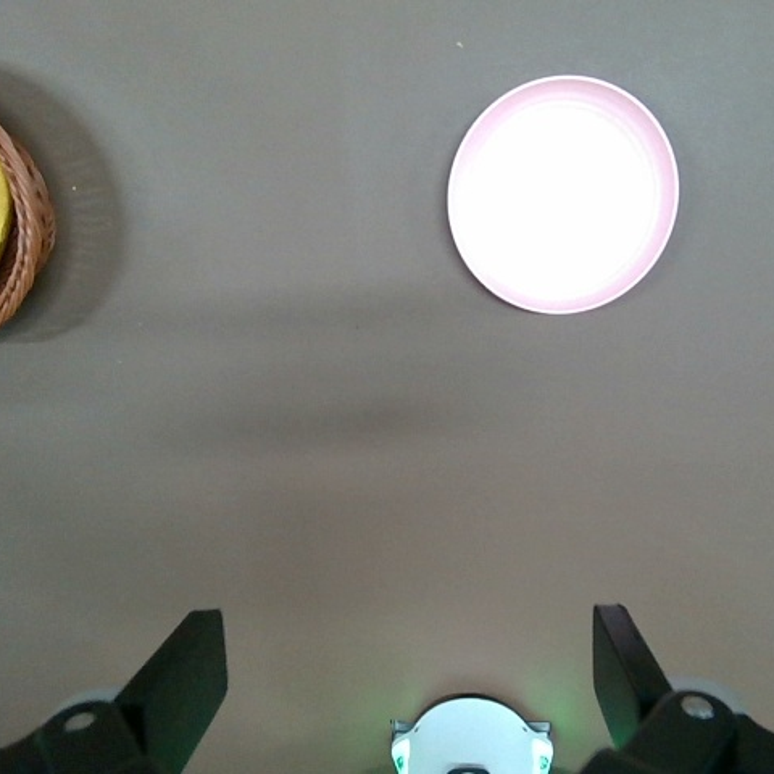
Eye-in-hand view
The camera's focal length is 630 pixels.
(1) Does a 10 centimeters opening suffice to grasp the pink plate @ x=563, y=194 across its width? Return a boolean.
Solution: false
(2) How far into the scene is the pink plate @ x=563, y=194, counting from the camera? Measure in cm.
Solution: Depth: 54.5 centimeters.
